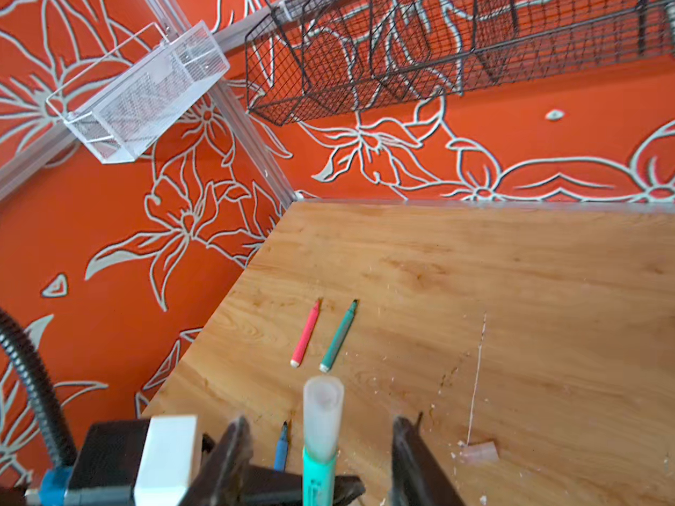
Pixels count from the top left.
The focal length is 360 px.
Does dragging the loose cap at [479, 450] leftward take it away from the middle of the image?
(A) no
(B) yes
(A)
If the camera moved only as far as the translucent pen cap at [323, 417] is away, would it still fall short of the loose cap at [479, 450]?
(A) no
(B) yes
(B)
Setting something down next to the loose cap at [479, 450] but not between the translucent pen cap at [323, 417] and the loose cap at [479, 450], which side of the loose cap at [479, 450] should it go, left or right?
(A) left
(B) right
(B)
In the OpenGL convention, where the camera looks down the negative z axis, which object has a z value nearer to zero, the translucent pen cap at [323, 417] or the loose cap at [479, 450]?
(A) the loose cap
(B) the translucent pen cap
(B)
